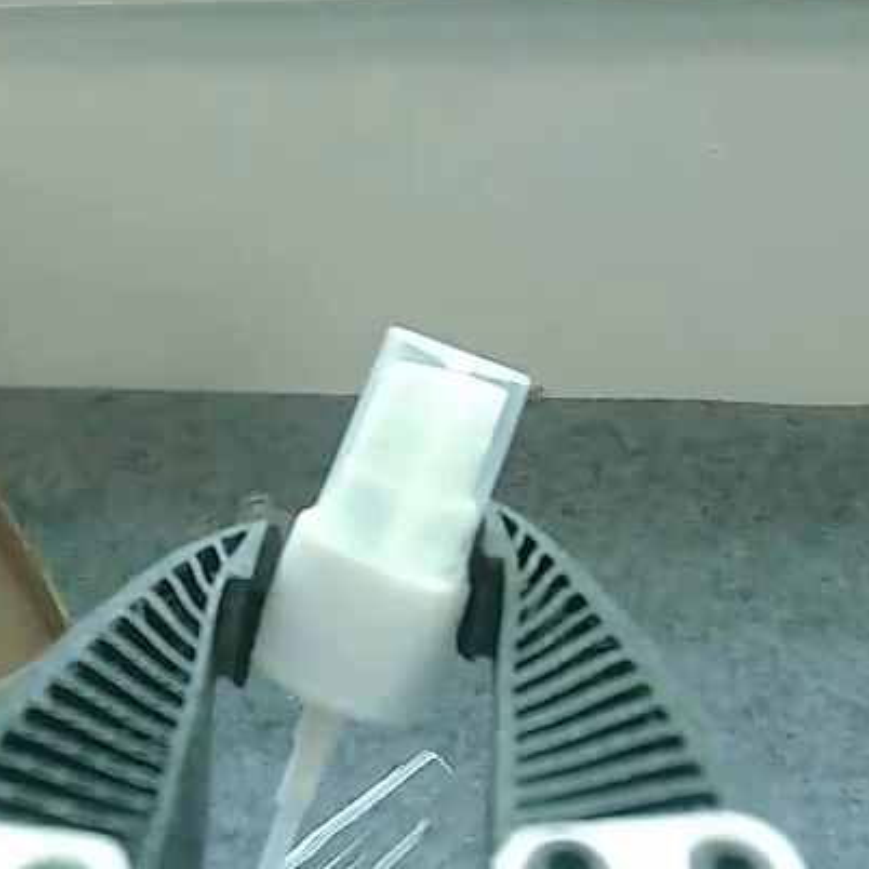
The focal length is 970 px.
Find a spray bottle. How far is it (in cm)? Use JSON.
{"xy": [370, 582], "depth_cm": 11.6}
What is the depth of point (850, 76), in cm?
42.9
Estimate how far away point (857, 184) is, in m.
0.459
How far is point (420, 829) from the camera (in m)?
0.366
